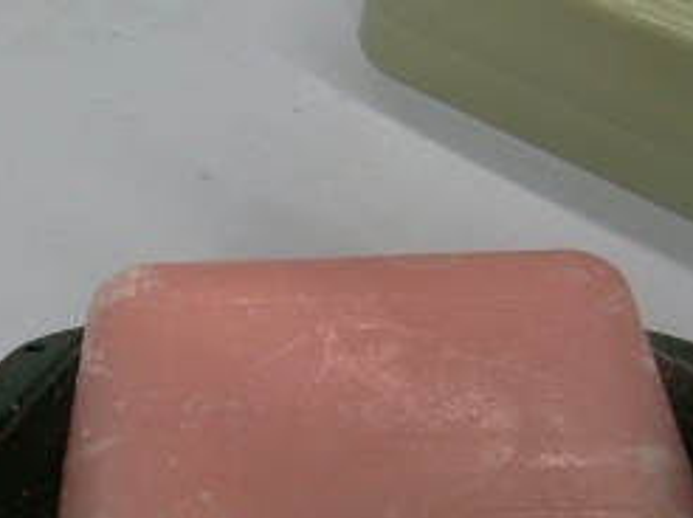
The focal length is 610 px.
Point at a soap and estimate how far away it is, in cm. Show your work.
Location: (381, 488)
Edge pixels: (65, 470), (682, 454)
Span in pixels = √((682 - 65)² + (470 - 454)²) = 617 px
Actual span ≈ 7.1 cm
Depth = focal length × actual span / span in pixels = 610 × 7.1 / 617 = 7.0 cm
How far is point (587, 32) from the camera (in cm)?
10.7
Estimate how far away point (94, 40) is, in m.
0.150
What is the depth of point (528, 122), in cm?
12.7
